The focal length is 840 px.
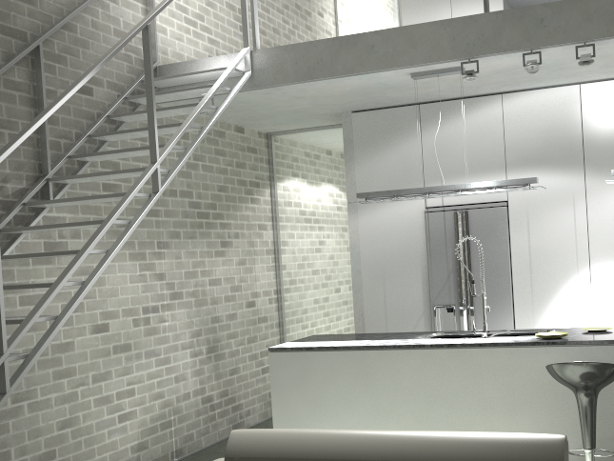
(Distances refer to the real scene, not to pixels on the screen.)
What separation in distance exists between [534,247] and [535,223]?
21 centimetres

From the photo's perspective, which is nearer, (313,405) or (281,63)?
(313,405)

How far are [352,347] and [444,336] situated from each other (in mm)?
910

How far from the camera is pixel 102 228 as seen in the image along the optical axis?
16.1ft

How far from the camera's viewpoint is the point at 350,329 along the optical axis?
344 inches

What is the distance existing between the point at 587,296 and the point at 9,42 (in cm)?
496

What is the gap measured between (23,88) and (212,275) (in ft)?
8.85

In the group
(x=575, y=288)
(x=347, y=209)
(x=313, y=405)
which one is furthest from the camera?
(x=347, y=209)

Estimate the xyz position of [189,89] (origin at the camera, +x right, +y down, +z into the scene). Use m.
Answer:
(-0.87, -1.06, 6.45)

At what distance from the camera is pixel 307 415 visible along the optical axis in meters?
6.16

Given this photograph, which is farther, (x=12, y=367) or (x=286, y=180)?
(x=286, y=180)

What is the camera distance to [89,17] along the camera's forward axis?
6.45 metres

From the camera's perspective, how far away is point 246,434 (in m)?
4.54

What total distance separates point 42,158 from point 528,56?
3514 millimetres

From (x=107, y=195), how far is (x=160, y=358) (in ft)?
6.83

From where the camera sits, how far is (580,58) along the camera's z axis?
5812 millimetres

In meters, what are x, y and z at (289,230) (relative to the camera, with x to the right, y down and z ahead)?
(-0.18, 0.00, 9.03)

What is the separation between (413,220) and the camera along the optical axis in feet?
25.7

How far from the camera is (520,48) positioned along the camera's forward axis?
5.98 m

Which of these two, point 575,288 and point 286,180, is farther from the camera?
point 286,180

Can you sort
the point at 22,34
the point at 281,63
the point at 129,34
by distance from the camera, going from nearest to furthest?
the point at 129,34 < the point at 22,34 < the point at 281,63

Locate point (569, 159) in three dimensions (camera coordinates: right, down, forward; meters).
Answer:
(2.28, -0.62, 7.27)

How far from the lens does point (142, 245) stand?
683 centimetres
